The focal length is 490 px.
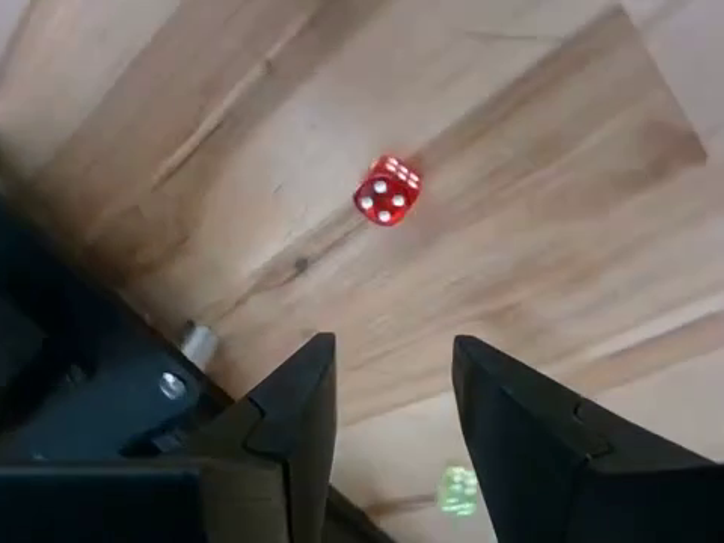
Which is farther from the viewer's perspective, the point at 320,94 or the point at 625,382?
the point at 625,382

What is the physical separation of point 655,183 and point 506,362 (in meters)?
0.074

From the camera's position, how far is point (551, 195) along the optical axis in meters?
0.135

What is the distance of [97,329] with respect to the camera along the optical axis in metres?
0.168

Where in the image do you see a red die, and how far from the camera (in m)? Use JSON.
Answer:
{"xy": [386, 190], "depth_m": 0.132}

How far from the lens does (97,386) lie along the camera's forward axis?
18.1 cm

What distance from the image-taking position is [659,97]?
0.382ft

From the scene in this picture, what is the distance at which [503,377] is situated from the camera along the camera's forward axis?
3.21 inches

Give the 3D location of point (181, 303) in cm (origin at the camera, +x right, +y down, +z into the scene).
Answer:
(-7.0, 1.3, 18.7)

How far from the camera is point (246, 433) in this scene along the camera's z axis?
63 millimetres

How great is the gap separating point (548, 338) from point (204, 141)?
125 mm

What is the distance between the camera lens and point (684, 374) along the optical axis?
0.514 ft

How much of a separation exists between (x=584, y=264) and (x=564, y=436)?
0.092 meters

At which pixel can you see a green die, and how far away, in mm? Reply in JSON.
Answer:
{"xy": [459, 487], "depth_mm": 210}

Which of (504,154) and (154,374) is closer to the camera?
(504,154)

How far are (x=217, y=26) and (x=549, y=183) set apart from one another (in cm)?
9.8

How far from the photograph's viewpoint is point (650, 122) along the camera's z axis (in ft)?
0.393

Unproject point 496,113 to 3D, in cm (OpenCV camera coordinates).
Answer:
(3.4, -4.0, 12.6)

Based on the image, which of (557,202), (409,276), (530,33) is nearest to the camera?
(530,33)
